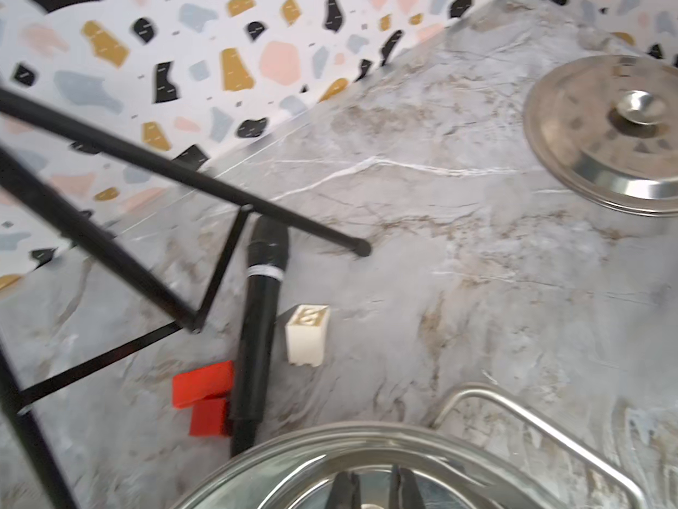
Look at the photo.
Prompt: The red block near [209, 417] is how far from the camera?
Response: Relative to the camera, the red block near [209, 417] sits at a depth of 0.321 meters.

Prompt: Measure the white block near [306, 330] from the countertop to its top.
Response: The white block near [306, 330] stands 0.036 meters high.

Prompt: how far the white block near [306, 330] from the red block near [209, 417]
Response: The Euclidean distance from the white block near [306, 330] to the red block near [209, 417] measures 0.107 meters.

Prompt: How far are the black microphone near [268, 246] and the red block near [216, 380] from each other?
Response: The black microphone near [268, 246] and the red block near [216, 380] are 0.132 meters apart.

